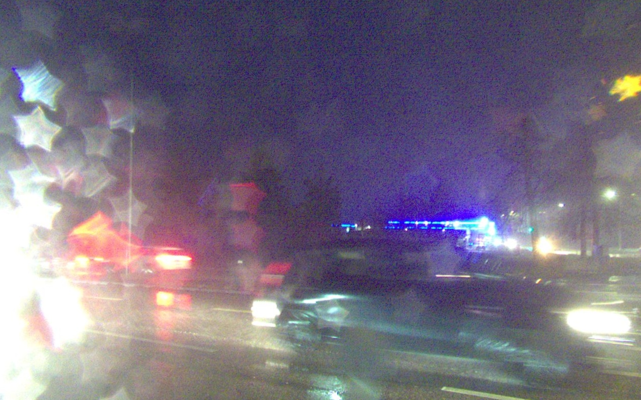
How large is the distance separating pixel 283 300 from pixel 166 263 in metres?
17.2

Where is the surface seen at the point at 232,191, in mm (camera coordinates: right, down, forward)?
(-7465, -712, 43050)

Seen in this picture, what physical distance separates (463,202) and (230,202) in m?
30.3

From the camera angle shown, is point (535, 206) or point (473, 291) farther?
point (535, 206)

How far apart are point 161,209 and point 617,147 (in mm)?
38641

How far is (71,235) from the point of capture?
144 feet

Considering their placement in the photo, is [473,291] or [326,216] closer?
[473,291]

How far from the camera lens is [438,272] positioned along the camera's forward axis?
5.92 m

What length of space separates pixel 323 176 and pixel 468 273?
35512 mm

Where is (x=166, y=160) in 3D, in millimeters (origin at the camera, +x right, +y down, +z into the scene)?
(-15216, -3803, 49602)

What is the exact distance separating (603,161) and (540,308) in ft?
113

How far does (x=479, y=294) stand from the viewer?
5.40 m

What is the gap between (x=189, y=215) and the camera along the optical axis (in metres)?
48.4

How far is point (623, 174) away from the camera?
3671cm

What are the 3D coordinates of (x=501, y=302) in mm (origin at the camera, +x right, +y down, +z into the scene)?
(1795, 1004, 5265)

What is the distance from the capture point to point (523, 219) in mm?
31261

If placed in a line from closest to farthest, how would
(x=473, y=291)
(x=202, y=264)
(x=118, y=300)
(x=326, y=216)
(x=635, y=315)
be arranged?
(x=473, y=291), (x=635, y=315), (x=118, y=300), (x=202, y=264), (x=326, y=216)

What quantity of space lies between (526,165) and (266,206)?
65.5 feet

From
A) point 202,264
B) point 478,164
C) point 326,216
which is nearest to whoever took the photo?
point 202,264

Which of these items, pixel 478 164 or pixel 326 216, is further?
pixel 326 216

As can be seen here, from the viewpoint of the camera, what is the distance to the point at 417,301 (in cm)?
563

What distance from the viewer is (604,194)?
3546 cm

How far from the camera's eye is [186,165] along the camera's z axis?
49.8m
